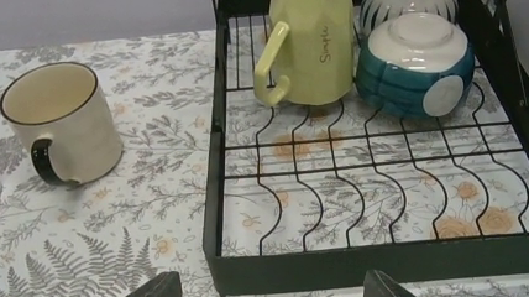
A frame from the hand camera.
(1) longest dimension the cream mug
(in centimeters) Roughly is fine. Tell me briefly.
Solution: 12 cm, roughly.
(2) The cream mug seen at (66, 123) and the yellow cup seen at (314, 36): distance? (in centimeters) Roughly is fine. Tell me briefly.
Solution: Roughly 23 cm.
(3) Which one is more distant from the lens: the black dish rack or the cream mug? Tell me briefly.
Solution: Farther: the cream mug
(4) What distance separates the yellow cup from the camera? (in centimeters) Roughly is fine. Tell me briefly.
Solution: About 43 cm.
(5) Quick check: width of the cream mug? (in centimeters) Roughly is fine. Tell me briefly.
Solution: About 8 cm.
